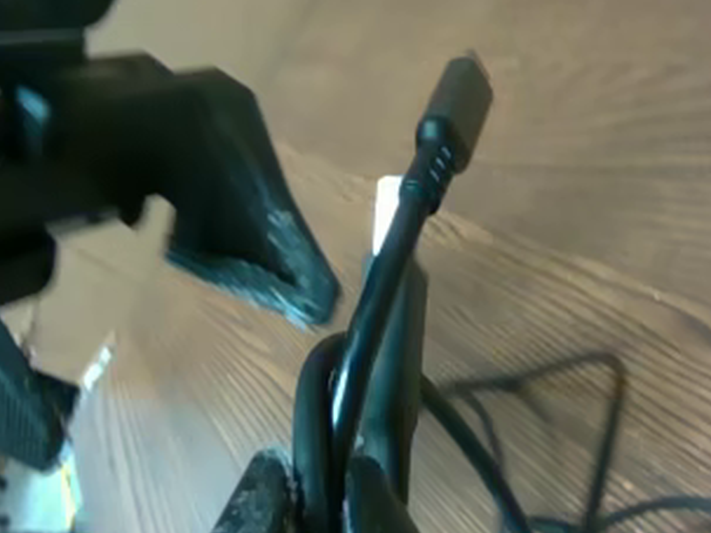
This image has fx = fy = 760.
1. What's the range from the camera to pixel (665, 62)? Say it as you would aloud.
forty-three centimetres
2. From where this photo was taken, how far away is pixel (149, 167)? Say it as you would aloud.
twenty-four centimetres
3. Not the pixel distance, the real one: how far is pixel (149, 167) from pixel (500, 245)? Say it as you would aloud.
twenty-seven centimetres
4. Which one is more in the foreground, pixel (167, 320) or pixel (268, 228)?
pixel (268, 228)
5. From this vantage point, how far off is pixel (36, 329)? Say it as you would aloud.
ninety-four centimetres
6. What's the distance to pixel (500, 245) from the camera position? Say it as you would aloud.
forty-seven centimetres
